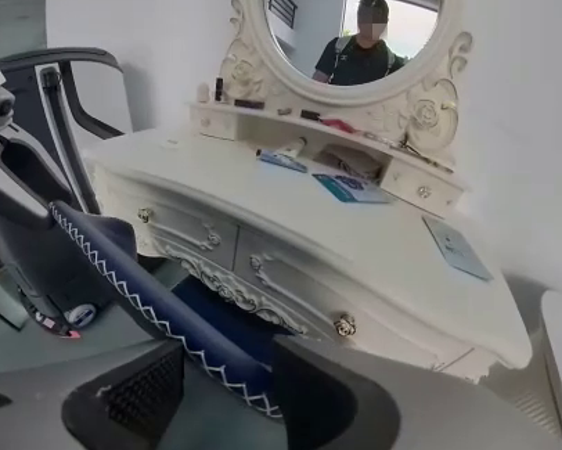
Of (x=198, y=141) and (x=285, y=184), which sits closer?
(x=285, y=184)

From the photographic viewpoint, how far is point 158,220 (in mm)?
370

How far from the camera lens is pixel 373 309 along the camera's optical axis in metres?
0.253

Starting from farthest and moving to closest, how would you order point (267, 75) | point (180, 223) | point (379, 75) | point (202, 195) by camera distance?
point (267, 75)
point (379, 75)
point (180, 223)
point (202, 195)

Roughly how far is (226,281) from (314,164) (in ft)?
1.111

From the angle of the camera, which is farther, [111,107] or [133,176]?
[111,107]

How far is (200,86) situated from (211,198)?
434mm

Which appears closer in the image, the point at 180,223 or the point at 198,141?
the point at 180,223

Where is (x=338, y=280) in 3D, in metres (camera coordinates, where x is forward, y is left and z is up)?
(0.263, -0.074, -0.068)

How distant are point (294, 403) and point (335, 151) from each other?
1.806 ft

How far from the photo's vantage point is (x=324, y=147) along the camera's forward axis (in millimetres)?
562

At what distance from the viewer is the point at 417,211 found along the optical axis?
1.400 ft

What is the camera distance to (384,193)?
0.449 metres

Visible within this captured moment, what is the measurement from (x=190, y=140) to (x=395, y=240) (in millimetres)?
507

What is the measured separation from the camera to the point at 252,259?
328 millimetres

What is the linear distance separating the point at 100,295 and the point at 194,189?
0.845 meters

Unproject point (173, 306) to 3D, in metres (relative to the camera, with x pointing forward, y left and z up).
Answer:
(0.091, 0.053, -0.042)

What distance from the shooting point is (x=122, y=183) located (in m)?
0.353

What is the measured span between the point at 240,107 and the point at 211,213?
37.0cm

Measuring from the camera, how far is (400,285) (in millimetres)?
236

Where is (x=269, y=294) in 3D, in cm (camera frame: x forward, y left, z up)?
(34.9, 1.7, -11.9)

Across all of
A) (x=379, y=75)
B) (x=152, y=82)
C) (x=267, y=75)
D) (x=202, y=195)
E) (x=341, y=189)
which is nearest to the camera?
(x=202, y=195)

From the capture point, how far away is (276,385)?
0.081 metres
